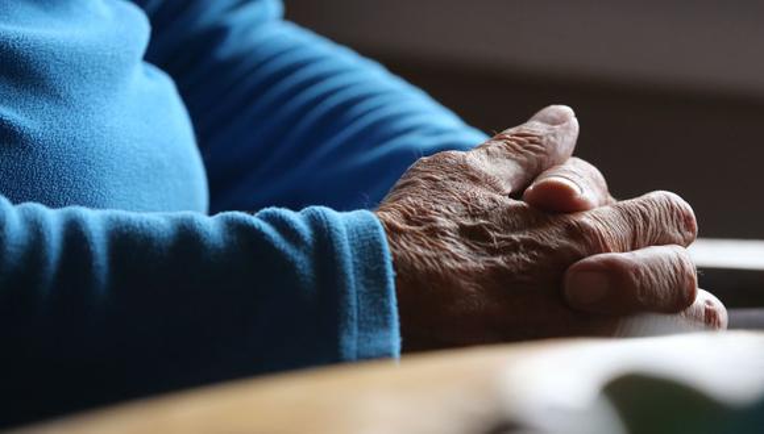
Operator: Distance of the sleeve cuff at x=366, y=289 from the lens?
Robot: 23.3 inches.
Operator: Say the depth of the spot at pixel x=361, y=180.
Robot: 33.1 inches.
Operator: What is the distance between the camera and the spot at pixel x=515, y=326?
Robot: 25.6 inches.
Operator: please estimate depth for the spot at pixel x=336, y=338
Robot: 22.9 inches.
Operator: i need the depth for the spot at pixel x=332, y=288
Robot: 23.0 inches.
